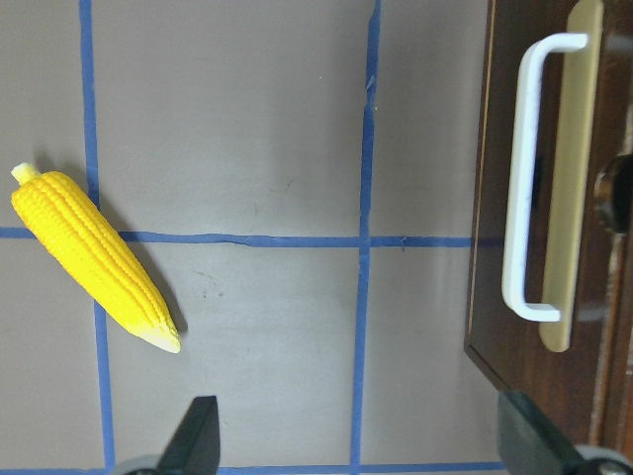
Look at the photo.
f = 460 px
Which is at less depth: the surface at x=222, y=355 or the surface at x=553, y=133?
surface at x=553, y=133
Camera distance of the surface at x=462, y=229? I need it in cm.
43.4
What is the distance between the camera and the surface at x=181, y=121? I need it in cm.
40.2
